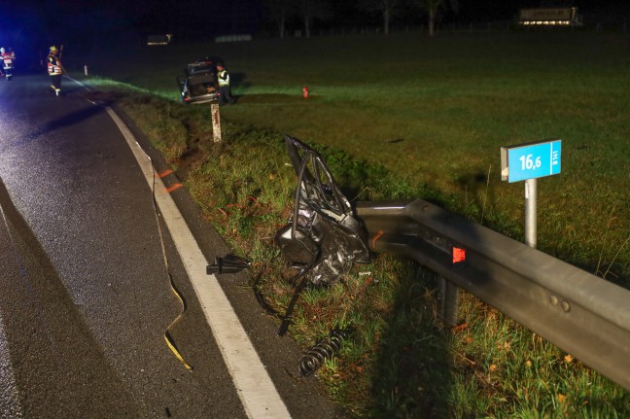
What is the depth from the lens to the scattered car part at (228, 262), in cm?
602.3
